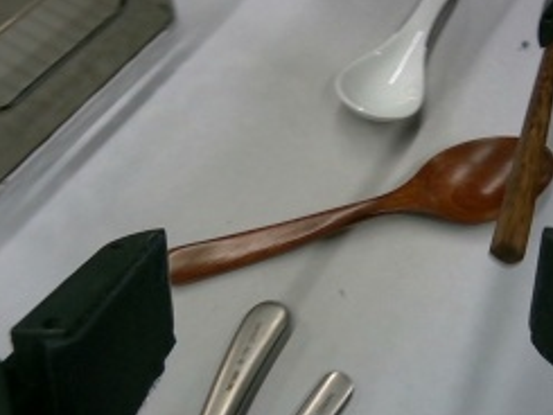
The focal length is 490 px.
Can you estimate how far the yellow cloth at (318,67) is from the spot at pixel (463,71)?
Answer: There isn't a yellow cloth in this view.
Find the white spoon and give the pixel.
Answer: (393,62)
At which pixel can you see a wooden spoon, and how far away, in cm?
Answer: (378,206), 21.3 centimetres
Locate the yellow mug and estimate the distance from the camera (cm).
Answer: This image doesn't seem to have a yellow mug in it.
